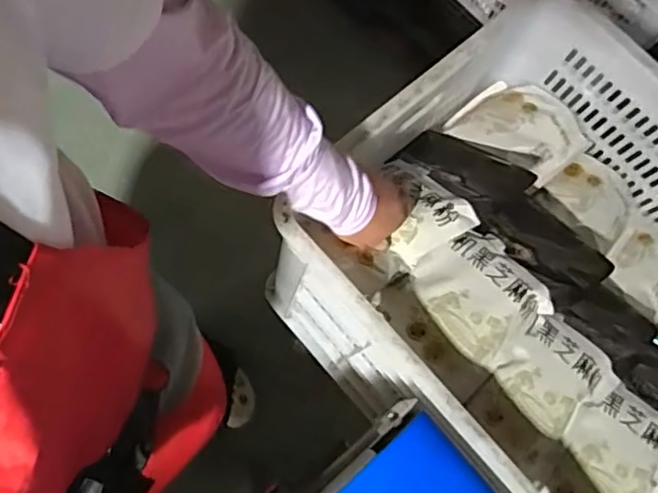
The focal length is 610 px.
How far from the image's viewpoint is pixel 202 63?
35.7cm

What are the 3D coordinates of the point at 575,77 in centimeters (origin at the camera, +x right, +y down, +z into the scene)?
(28.4, -19.5, 73.5)

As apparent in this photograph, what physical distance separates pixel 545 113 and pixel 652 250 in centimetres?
20.9

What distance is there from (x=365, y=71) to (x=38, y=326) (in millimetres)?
1392

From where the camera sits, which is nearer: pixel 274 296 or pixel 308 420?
pixel 274 296

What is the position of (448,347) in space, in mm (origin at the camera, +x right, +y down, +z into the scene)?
(119, 101, 620)

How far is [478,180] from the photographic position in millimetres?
697

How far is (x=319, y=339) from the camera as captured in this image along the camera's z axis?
802 mm

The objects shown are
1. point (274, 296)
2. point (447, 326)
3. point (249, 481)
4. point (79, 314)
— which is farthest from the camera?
point (249, 481)

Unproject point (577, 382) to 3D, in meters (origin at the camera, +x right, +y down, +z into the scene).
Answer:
(0.252, 0.138, 0.640)

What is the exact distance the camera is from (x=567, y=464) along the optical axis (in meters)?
0.63

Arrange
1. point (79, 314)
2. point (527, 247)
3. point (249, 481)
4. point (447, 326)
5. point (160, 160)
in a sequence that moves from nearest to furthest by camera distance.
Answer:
point (79, 314) → point (447, 326) → point (527, 247) → point (160, 160) → point (249, 481)

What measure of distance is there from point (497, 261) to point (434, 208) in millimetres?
87

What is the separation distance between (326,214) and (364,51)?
109.2cm

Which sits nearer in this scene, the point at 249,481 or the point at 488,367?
the point at 488,367

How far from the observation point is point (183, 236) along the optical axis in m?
1.18

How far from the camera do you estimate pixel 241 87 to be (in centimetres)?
39.6

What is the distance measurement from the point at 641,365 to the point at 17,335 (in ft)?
2.19

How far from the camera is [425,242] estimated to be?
0.64 m

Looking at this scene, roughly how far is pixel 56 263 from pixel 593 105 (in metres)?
0.69

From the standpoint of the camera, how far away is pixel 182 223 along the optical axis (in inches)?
46.00

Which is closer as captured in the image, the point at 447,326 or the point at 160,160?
the point at 447,326

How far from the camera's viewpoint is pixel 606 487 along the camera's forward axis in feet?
2.03
